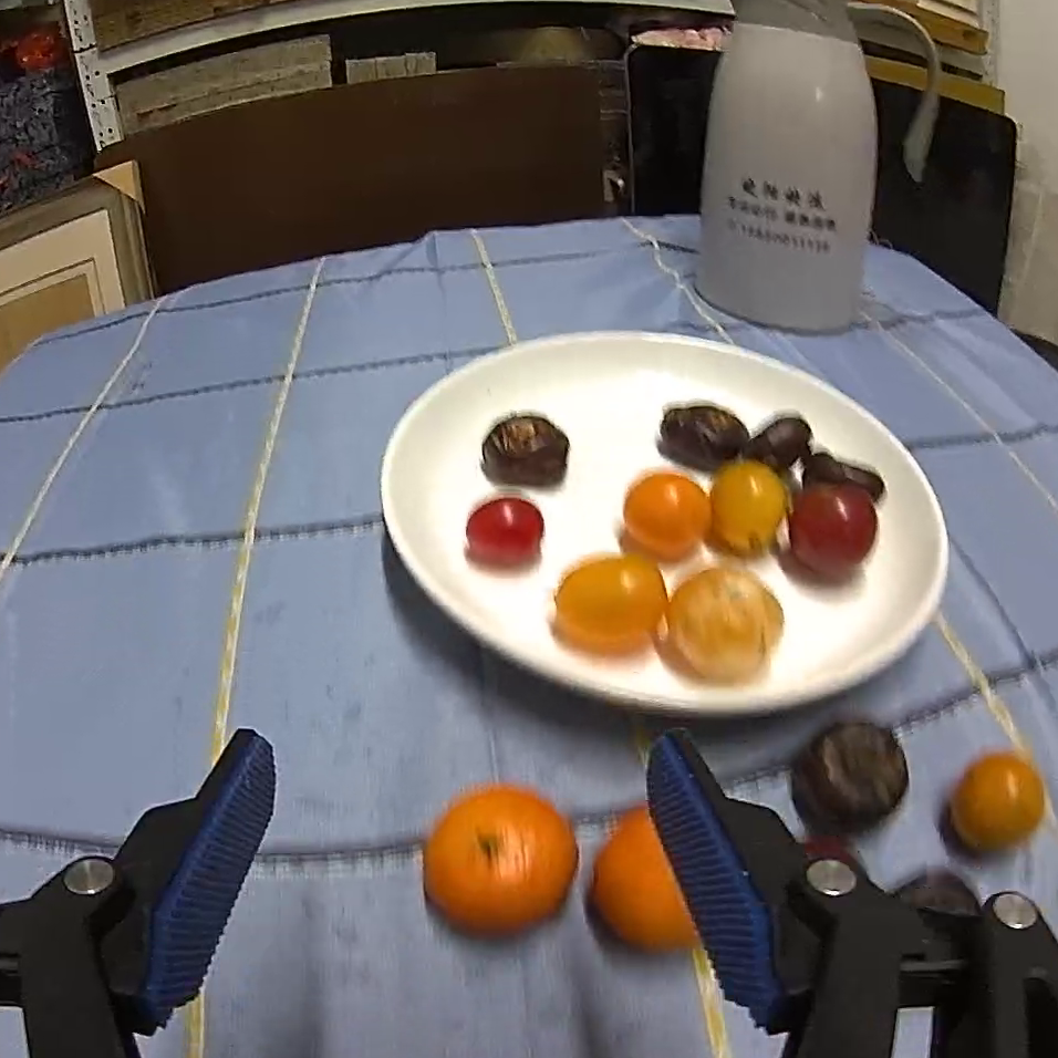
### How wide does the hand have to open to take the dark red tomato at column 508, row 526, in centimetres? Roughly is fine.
3 cm

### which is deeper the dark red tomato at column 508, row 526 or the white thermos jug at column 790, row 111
the white thermos jug

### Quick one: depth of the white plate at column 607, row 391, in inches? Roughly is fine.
14 in

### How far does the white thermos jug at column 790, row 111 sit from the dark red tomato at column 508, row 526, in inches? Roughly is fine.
15 in

